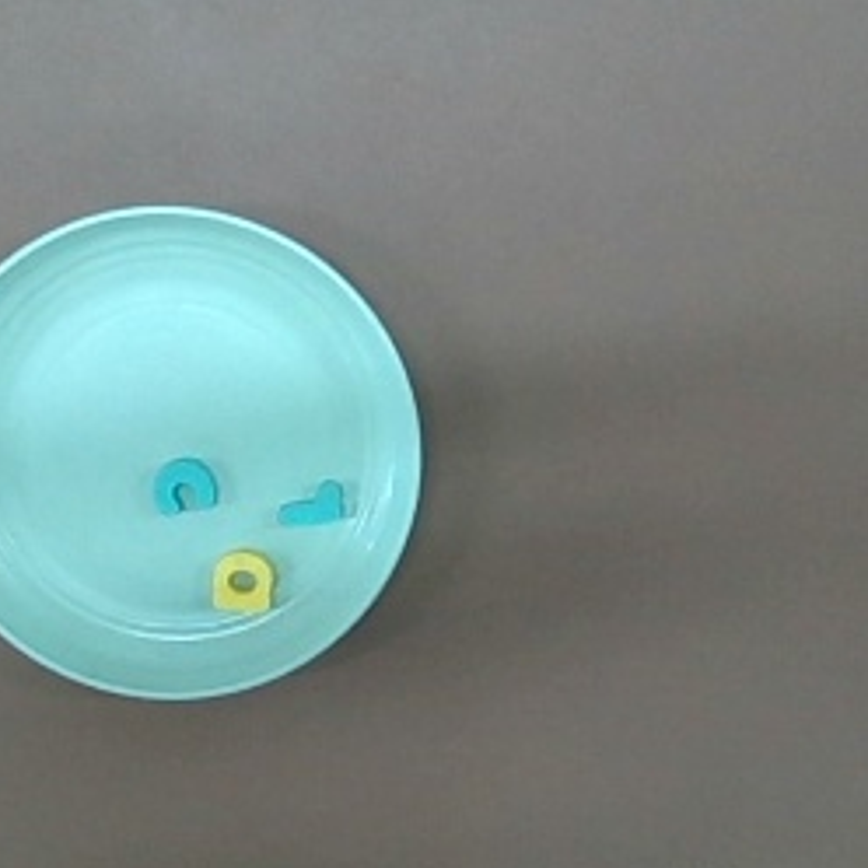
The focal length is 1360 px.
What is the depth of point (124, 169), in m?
0.54
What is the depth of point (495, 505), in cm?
56.5
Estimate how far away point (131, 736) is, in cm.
57.9
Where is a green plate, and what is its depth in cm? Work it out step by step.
Position in the image: (145, 341)
Edge pixels: (168, 208), (168, 698)
Apparent size = 698 − 208 = 490 px
Physical size ≈ 19.7 cm
Distance = focal length × physical size ÷ apparent size = 1360 × 19.7 ÷ 490 = 54.7 cm
